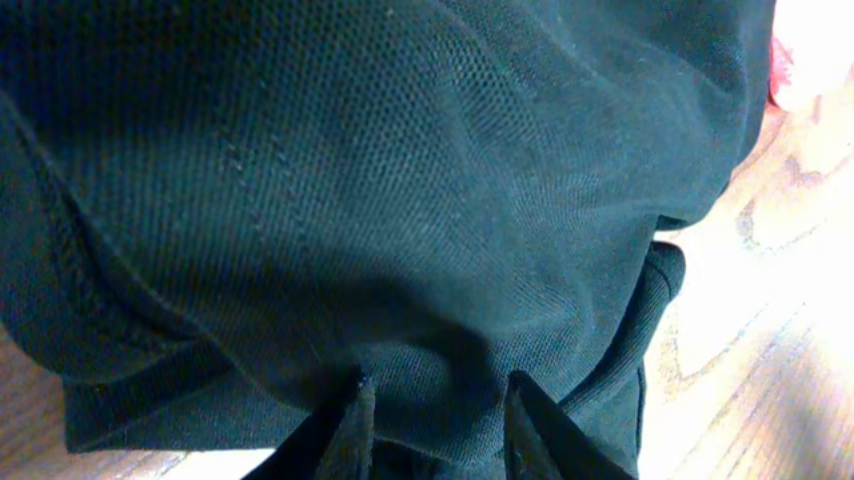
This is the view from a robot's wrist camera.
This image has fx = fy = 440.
the black garment at x=330, y=184 distance from fingertips = 5 cm
